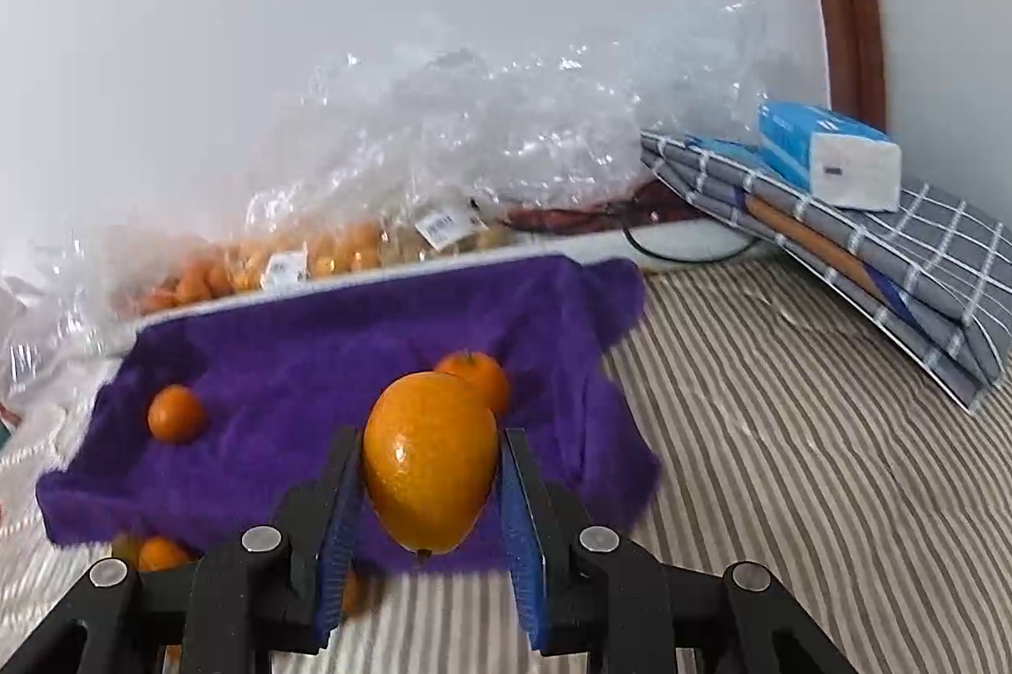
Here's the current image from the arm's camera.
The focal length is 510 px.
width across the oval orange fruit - 2.9 cm
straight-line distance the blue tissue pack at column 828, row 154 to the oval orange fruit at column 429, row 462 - 37.1 cm
